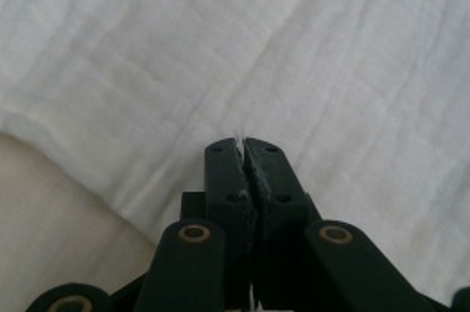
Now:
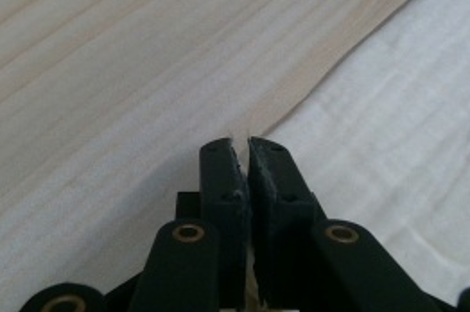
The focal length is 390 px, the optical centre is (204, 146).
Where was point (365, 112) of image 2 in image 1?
out of view
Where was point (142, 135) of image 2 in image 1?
out of view
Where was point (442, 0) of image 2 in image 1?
out of view
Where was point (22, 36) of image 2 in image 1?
out of view
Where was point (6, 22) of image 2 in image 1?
out of view
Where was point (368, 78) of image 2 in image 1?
out of view
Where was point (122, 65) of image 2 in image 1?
out of view
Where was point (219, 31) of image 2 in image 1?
out of view
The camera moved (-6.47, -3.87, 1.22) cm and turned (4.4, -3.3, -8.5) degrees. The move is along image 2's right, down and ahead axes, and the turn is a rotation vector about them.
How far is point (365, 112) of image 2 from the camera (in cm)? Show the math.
Same point in image 1: out of view, so can't triangulate
Depth by eye ≈ 12.4 cm
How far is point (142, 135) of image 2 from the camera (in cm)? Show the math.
Same point in image 1: out of view, so can't triangulate
Depth by eye ≈ 11.9 cm
